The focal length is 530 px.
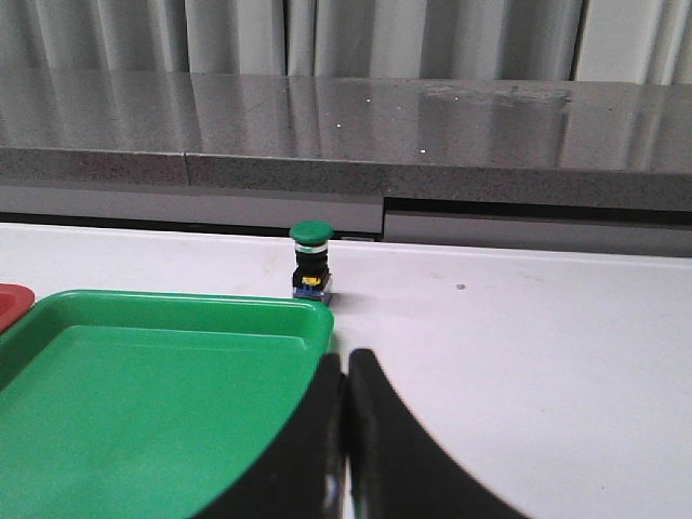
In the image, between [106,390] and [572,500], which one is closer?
[572,500]

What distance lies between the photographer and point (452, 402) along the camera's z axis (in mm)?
371

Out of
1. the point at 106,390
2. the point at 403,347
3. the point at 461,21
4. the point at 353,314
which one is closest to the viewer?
the point at 106,390

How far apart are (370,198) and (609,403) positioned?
1.031ft

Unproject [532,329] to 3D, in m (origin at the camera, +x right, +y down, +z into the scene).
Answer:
(0.155, 0.069, 0.451)

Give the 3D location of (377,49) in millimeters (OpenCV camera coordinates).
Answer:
(60, -428, 1144)

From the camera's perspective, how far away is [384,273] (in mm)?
542

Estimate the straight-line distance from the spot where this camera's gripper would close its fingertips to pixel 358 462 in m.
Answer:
0.028

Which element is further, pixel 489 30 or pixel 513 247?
pixel 489 30

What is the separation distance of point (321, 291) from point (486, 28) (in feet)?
2.762

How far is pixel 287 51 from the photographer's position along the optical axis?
44.72 inches

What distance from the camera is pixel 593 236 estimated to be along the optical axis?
1.899ft

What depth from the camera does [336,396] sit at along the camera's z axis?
0.093m

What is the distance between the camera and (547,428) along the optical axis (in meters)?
0.349

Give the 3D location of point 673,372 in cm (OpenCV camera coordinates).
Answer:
(24.2, 9.3, 40.0)

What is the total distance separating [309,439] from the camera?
8.0 cm

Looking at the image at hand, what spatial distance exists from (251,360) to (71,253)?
301mm

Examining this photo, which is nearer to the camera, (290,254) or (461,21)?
(290,254)

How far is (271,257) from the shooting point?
22.74 inches

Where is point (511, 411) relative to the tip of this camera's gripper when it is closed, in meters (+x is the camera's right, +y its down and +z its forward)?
(0.110, 0.080, 0.246)

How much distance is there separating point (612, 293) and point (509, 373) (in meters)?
0.172

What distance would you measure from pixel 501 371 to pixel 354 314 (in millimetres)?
136

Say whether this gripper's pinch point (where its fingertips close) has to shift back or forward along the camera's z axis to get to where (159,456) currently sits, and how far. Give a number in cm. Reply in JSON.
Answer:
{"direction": "forward", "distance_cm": 21.2}

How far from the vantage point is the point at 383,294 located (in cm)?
50.5

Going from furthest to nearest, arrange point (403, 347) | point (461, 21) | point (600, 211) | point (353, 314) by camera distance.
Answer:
1. point (461, 21)
2. point (600, 211)
3. point (353, 314)
4. point (403, 347)

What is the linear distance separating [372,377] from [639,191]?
0.533 meters

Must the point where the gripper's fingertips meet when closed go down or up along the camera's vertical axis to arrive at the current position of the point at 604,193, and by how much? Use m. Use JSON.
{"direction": "up", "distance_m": 0.088}
